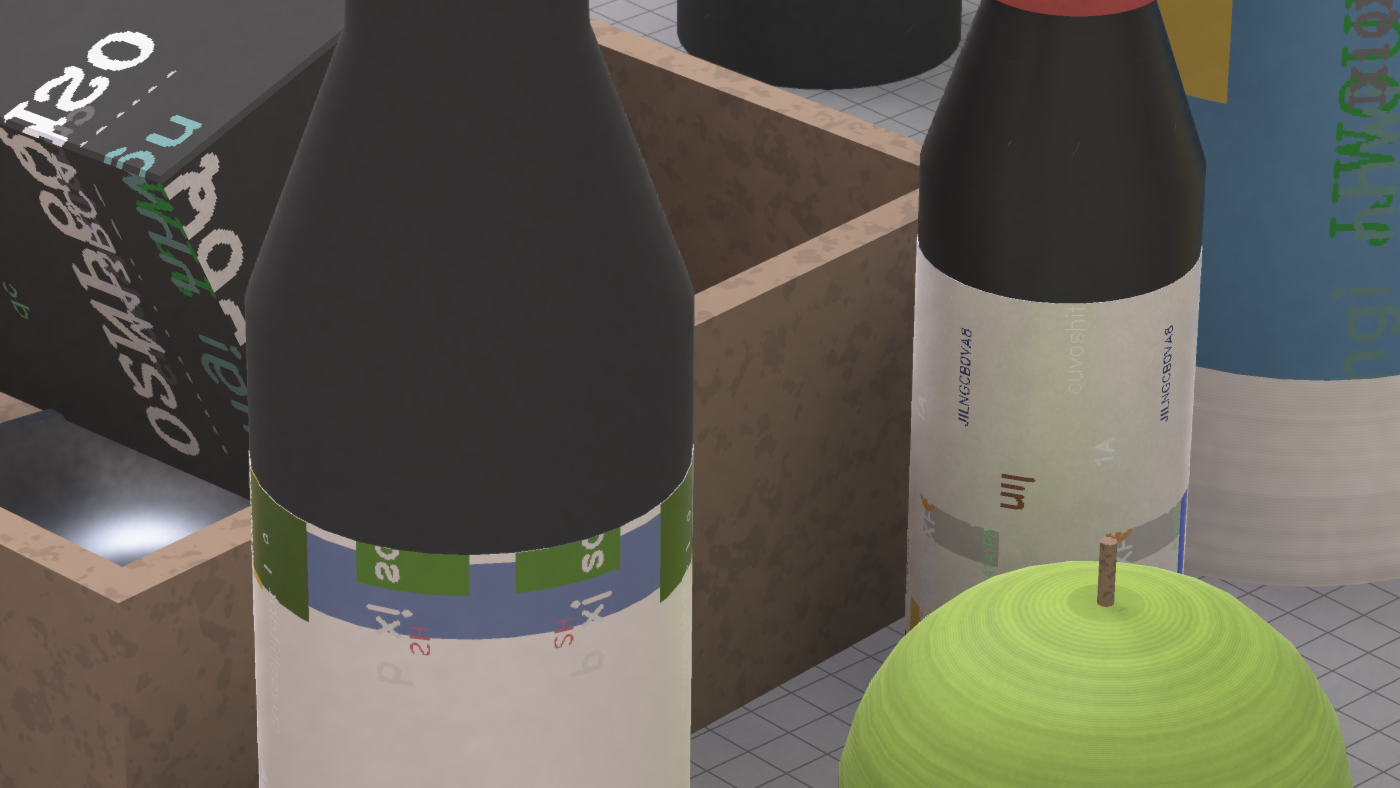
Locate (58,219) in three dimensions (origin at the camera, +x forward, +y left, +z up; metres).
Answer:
(0.881, 0.103, 0.028)

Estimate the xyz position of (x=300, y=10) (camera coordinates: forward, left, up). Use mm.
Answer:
(868, 63, 61)

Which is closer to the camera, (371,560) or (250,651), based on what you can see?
(371,560)

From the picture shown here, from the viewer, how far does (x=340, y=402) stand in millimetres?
710

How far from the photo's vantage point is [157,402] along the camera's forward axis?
90.1 centimetres

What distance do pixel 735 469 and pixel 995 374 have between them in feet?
0.168

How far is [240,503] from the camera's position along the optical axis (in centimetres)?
93.9

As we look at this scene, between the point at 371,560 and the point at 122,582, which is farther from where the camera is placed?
the point at 122,582

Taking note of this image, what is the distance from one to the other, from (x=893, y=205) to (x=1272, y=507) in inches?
3.53

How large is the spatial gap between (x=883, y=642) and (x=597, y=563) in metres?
0.210

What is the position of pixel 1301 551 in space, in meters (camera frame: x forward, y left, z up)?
(0.942, -0.103, -0.027)

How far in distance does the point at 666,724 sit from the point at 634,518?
0.036 meters

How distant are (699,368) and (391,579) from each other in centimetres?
15.9

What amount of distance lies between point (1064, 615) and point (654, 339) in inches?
4.10

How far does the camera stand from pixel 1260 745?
78.3 centimetres

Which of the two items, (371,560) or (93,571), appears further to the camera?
(93,571)

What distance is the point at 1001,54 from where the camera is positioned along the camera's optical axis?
0.843 meters

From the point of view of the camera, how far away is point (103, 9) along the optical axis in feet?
2.920

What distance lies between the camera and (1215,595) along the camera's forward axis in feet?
2.646

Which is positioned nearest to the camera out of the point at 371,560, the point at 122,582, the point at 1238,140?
the point at 371,560

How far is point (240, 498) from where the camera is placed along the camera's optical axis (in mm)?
939

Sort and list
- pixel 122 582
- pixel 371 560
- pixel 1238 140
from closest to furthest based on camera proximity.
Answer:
1. pixel 371 560
2. pixel 122 582
3. pixel 1238 140

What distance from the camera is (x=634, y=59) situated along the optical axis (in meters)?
0.958
